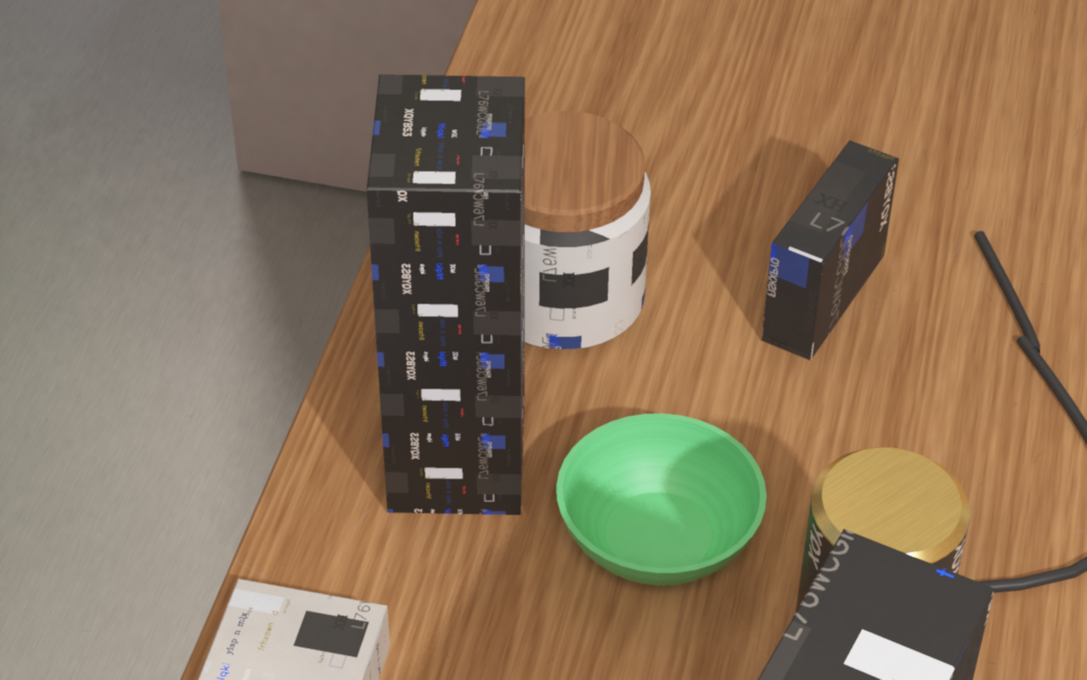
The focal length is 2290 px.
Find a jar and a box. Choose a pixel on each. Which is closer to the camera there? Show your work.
Jar: pixel (582, 229), depth ~ 112.4 cm
Box: pixel (449, 290), depth ~ 99.9 cm
Comparison: 99.9 < 112.4
Closer to the camera: box
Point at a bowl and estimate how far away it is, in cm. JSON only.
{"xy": [661, 498], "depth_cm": 111.0}
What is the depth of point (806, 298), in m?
1.153
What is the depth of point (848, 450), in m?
1.138
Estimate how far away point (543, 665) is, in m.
1.045
